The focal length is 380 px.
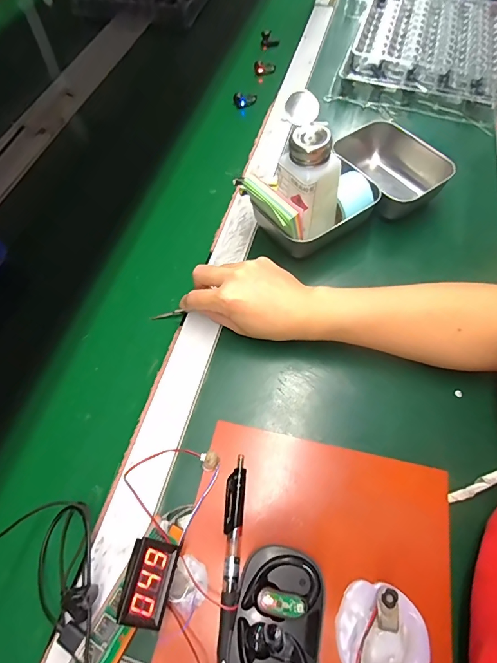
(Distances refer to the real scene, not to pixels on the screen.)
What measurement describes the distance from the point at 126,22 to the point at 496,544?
0.960m

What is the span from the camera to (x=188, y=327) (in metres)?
0.412

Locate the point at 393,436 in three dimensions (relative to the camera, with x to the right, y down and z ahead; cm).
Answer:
(13.4, 9.7, 35.4)

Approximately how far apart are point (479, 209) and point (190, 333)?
1.296 ft

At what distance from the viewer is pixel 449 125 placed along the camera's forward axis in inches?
22.92

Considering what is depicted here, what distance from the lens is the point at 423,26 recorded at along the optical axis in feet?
2.023

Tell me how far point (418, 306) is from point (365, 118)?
1.307ft

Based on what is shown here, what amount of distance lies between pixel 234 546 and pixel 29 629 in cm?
16.3

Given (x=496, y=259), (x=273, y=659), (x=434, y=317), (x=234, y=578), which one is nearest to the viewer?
(x=273, y=659)

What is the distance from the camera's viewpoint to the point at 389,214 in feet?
1.535

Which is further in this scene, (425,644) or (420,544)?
(420,544)

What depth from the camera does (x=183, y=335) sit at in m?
0.409

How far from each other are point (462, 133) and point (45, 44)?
1.028 m

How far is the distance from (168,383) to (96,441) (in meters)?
0.084

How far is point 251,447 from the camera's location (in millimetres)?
330

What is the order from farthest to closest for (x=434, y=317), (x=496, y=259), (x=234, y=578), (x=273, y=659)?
(x=496, y=259)
(x=434, y=317)
(x=234, y=578)
(x=273, y=659)

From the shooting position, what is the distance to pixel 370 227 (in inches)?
19.03

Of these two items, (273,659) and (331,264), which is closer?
(273,659)

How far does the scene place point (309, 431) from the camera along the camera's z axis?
1.162 ft

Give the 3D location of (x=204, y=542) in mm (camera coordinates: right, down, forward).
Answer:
(-34, 165, 298)

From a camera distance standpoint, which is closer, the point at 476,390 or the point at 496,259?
the point at 476,390

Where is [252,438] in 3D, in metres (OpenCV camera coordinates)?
(0.004, 0.094, 0.335)

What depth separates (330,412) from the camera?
1.193 ft
